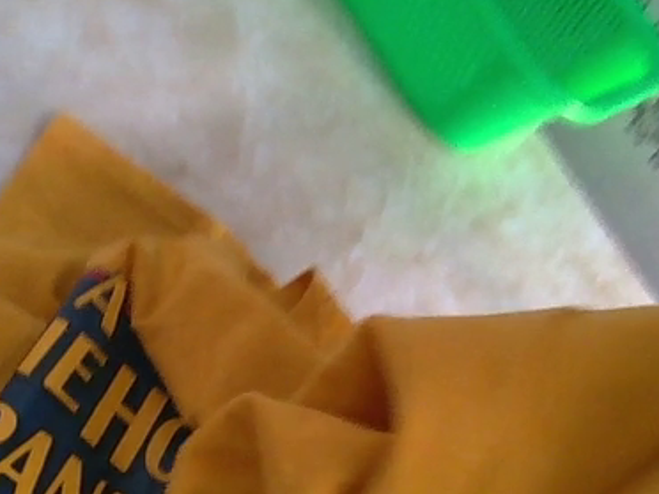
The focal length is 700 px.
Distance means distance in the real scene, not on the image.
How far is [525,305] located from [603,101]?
0.143 metres

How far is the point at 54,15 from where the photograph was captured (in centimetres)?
36.4

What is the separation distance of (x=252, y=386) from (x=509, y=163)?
420 mm

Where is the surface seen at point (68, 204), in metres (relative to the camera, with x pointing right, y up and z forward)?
(-0.119, 0.020, 0.308)

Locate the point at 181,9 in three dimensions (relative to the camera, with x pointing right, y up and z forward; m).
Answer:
(-0.091, 0.145, 0.431)

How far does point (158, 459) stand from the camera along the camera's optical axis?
216mm

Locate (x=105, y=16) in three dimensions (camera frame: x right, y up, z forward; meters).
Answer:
(-0.125, 0.129, 0.387)

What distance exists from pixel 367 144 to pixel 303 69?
0.065 m

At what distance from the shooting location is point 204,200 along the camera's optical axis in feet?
1.202

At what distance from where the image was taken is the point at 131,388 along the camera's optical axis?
0.223 m

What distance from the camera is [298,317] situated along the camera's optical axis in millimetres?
295

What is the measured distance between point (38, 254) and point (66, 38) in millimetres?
156

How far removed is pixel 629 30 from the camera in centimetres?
62.9

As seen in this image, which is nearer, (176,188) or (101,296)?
(101,296)

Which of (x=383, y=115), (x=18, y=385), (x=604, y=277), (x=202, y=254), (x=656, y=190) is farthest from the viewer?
(x=656, y=190)

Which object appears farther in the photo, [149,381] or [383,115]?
[383,115]

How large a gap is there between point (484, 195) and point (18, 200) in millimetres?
351

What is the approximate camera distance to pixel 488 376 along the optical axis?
0.130m

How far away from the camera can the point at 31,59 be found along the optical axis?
340mm

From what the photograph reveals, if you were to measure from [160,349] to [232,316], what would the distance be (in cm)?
2.7

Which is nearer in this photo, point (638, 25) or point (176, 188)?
point (176, 188)

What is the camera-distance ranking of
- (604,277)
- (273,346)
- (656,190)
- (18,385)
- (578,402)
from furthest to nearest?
(656,190), (604,277), (273,346), (18,385), (578,402)

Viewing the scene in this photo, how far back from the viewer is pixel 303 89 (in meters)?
0.467
